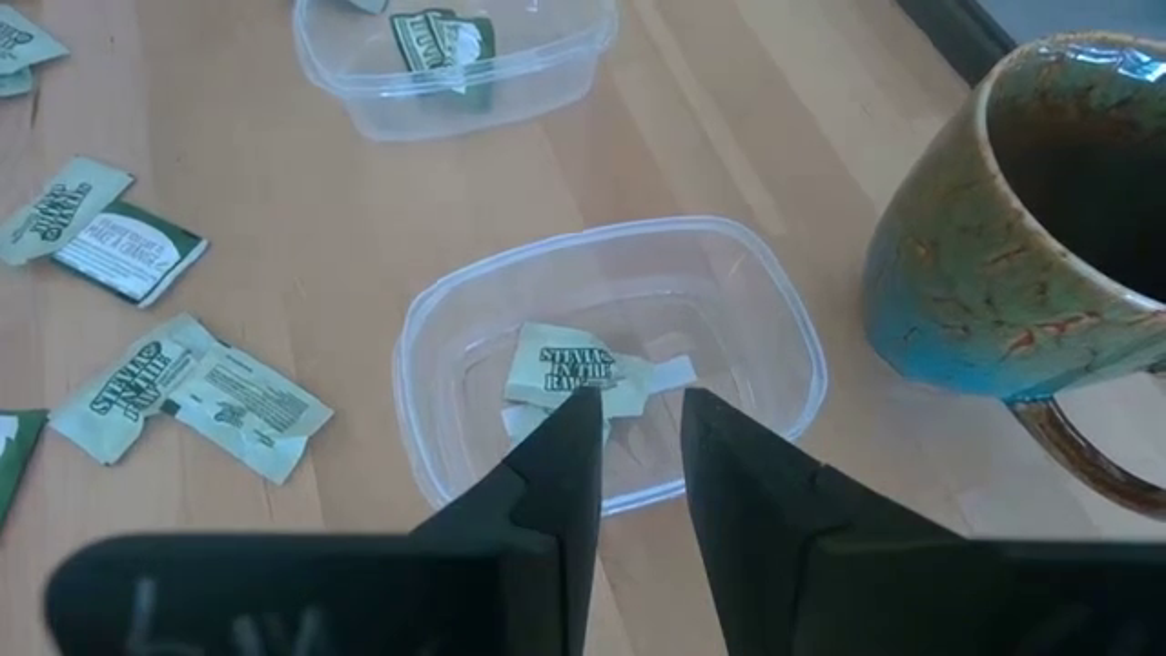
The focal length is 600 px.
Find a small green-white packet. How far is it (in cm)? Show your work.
Position in the image: (132, 252)
Opposite edges: (109, 289), (149, 213)
Apparent size = sqrt((149 - 109)^2 + (289 - 213)^2) = 86 px
Actual size ≈ 3.9 cm
Depth = focal length * actual size / apparent size = 600 * 3.9 / 86 = 27.2 cm
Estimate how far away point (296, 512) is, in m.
0.222
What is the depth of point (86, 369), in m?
0.241
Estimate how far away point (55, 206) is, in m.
0.271
